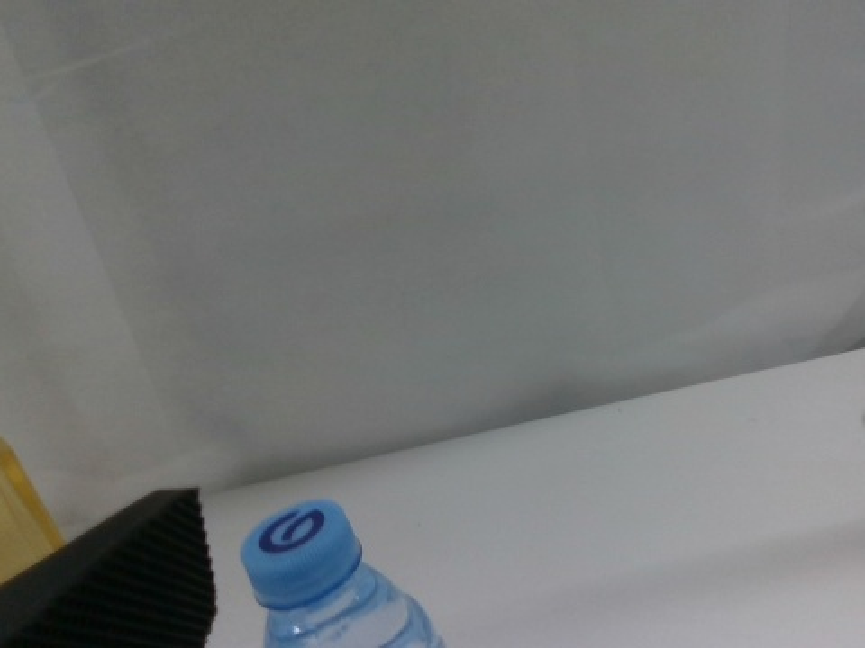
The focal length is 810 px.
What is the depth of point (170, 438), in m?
0.601
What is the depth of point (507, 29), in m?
0.502
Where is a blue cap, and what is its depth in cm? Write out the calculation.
Pixel: (300, 548)
Endpoints: (251, 578), (350, 528)
Apparent size = √((350 - 251)² + (578 - 528)²) = 111 px
Real size ≈ 2.9 cm
Distance = focal length · real size / apparent size = 810 · 2.9 / 111 = 21.2 cm
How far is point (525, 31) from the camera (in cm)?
50.3
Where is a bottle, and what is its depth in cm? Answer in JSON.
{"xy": [332, 602], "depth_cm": 22.5}
